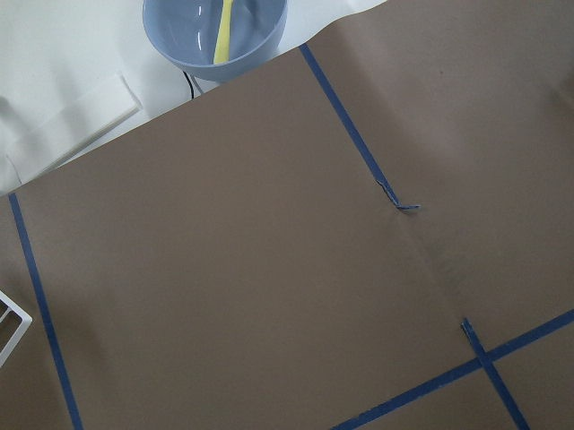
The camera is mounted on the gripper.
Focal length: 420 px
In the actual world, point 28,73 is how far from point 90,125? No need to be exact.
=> The distance is about 16 cm.
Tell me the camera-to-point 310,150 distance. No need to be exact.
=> Estimated at 47 cm.
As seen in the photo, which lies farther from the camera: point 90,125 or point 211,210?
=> Point 90,125, it's more distant.
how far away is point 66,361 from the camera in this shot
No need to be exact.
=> Maybe 45 cm.
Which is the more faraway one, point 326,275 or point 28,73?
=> Point 28,73, I'd say.
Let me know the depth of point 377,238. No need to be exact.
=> 44 cm from the camera.
